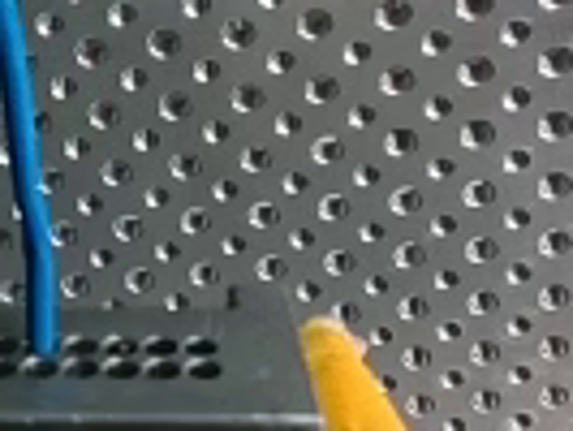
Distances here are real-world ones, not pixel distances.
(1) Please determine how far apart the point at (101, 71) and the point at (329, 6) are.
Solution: Around 6.1 cm.
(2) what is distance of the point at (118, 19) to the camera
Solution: Close to 33.1 cm.
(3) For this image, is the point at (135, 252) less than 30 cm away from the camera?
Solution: nope
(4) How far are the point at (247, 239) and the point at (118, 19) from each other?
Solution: It comes to 7.9 cm.
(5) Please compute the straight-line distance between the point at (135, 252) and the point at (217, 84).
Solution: Just about 6.2 cm.
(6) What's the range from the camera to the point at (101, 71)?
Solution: Roughly 33.7 cm.
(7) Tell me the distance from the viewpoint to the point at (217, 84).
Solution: It's 34.0 cm away.
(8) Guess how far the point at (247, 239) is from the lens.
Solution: Close to 37.5 cm.
